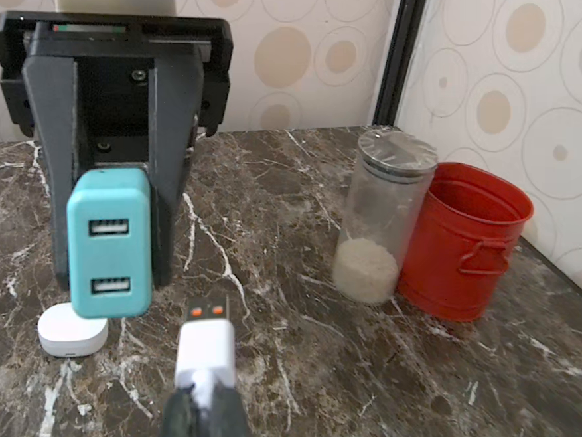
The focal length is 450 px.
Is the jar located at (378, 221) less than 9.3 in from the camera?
no
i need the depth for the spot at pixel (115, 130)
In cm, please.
19.9 cm or so.
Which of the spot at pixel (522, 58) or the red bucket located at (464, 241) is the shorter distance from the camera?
It looks like the red bucket located at (464, 241) is nearer.
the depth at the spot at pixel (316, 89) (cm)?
Estimated at 83.5 cm.
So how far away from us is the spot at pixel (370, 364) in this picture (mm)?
The depth is 435 mm.
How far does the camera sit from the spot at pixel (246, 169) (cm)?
Depth: 65.9 cm.
